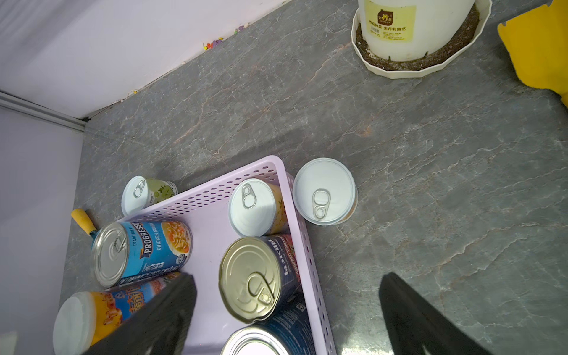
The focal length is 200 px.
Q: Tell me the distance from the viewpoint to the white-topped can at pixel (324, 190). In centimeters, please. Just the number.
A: 23.7
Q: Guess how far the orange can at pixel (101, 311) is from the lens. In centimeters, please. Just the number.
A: 24.3
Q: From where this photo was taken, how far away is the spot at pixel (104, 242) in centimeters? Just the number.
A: 29.0
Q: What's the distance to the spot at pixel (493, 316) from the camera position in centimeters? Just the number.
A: 20.5
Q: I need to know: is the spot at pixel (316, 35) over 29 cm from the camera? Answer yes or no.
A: yes
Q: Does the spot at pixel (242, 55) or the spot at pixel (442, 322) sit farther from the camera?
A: spot at pixel (242, 55)
